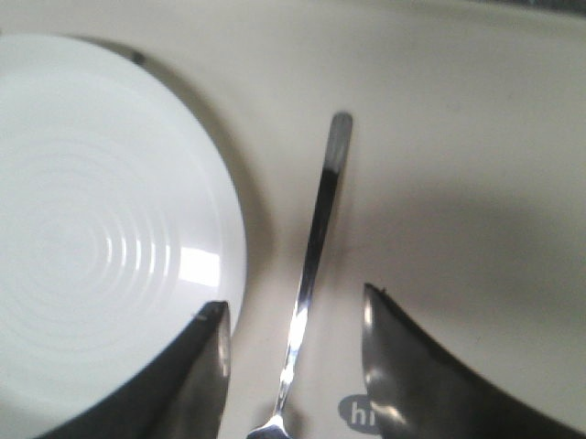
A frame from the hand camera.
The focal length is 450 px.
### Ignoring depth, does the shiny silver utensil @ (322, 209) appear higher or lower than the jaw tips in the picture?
higher

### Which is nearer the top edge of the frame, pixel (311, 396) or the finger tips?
the finger tips

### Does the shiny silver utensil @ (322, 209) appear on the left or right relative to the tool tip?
right

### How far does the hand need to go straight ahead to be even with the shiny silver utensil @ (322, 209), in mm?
87 millimetres

